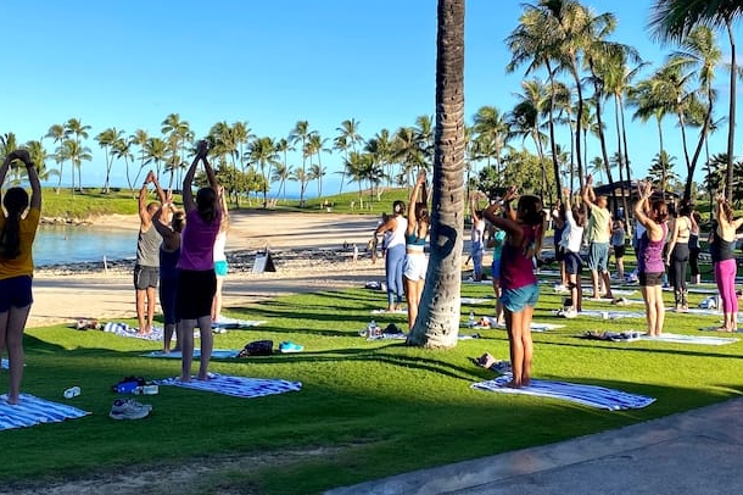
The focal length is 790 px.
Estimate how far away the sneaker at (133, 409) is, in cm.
593.4
